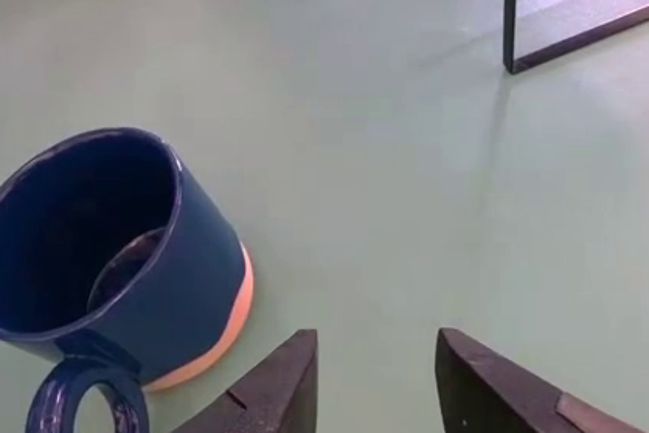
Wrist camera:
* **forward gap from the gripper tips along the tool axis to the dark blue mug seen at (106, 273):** 171 mm
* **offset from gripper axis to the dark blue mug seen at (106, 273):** Left by 145 mm, down by 44 mm
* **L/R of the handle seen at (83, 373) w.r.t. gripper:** Left
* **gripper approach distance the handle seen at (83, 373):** 74 mm
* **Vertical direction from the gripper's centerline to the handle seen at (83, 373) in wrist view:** Down
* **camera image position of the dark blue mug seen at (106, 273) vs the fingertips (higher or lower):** Higher
